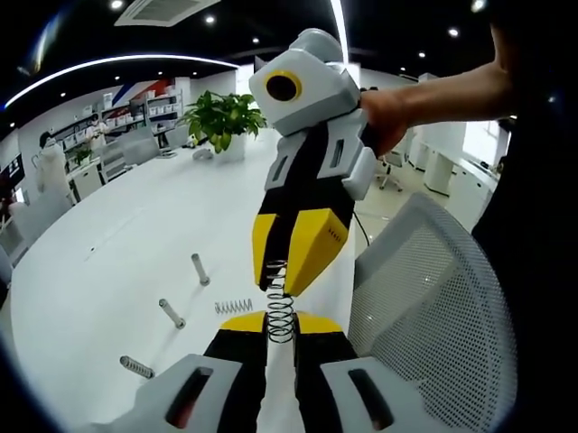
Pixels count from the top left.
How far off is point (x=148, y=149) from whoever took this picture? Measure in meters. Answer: About 1.627 meters.
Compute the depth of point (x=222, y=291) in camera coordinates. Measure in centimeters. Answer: About 26.5 centimeters.
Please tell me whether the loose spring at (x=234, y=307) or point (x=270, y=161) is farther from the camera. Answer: Point (x=270, y=161).
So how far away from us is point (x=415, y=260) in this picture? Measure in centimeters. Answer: About 21.4 centimeters.
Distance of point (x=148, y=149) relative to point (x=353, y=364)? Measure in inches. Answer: About 94.2 inches.
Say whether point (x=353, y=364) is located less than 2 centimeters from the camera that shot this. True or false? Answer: False.
